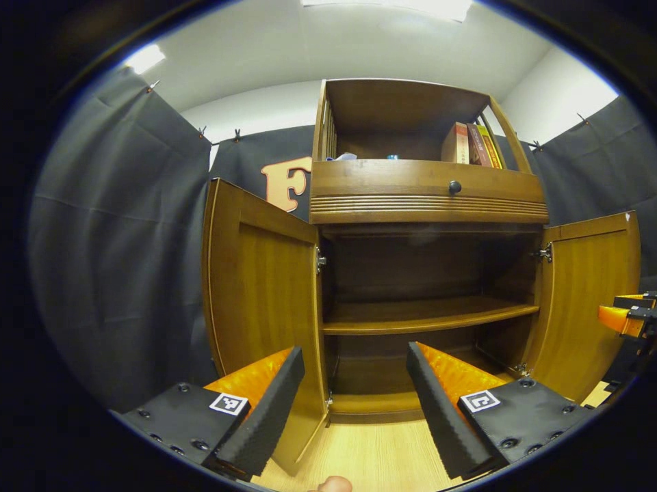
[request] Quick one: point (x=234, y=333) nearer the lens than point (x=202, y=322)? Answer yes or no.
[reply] yes
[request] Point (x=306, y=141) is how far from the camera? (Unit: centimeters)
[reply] 108.4 cm, roughly.
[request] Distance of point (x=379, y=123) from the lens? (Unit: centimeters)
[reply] 77.9 cm from the camera.
